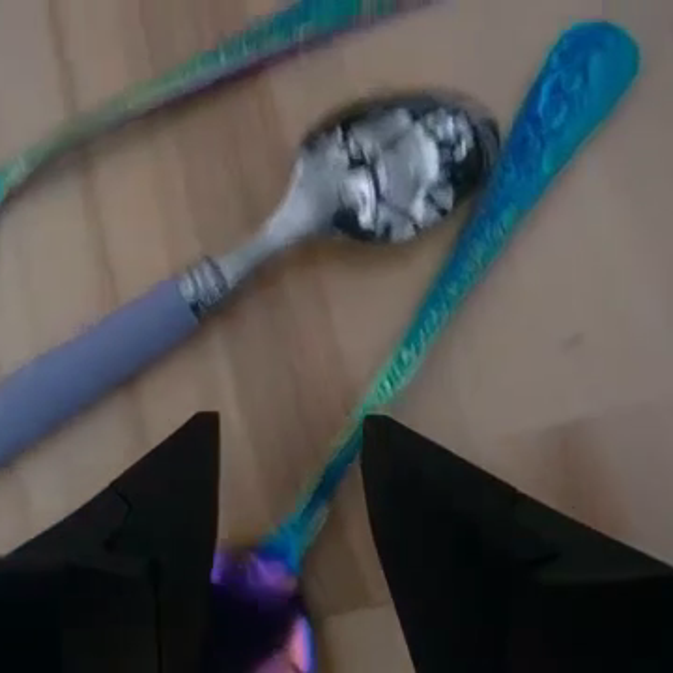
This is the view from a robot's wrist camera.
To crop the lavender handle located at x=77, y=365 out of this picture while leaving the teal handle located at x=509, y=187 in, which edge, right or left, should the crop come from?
left

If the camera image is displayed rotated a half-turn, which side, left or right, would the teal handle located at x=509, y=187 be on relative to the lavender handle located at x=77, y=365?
left

